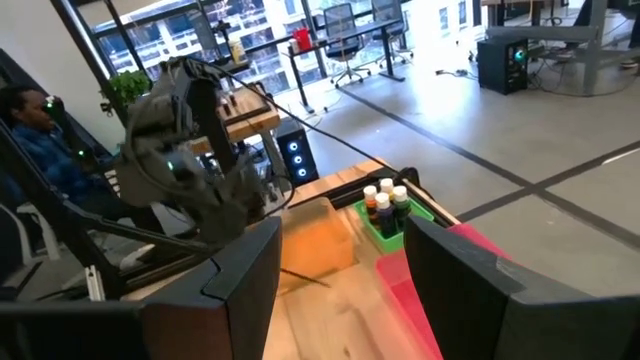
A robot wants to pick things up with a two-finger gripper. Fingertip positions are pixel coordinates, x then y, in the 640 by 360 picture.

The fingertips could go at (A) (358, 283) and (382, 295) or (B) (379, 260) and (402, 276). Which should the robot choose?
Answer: B

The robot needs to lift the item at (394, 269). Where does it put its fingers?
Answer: [[370, 280], [407, 259]]

